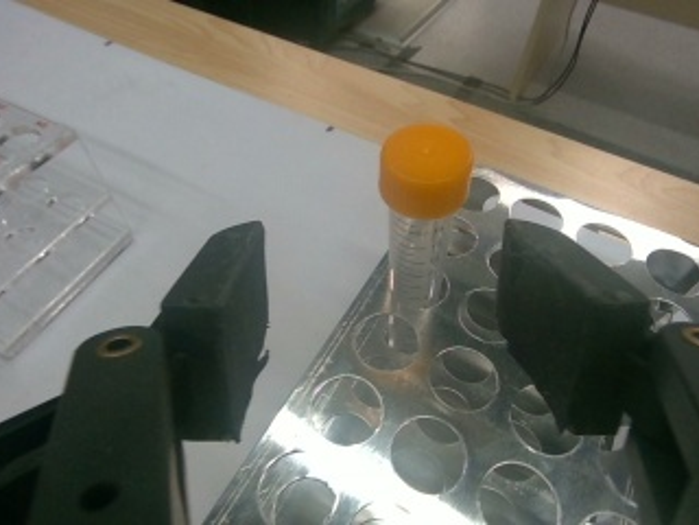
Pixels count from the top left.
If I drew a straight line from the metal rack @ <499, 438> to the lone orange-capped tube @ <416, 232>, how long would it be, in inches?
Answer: Best guess: 2.2 inches.
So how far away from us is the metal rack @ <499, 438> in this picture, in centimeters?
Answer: Looks like 12.1 centimeters.
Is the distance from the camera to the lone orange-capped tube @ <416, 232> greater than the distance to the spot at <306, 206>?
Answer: No
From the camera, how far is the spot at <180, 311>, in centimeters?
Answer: Approximately 7.4 centimeters.
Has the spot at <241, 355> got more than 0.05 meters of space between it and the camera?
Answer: Yes
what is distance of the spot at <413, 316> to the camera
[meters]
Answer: 0.144 meters.
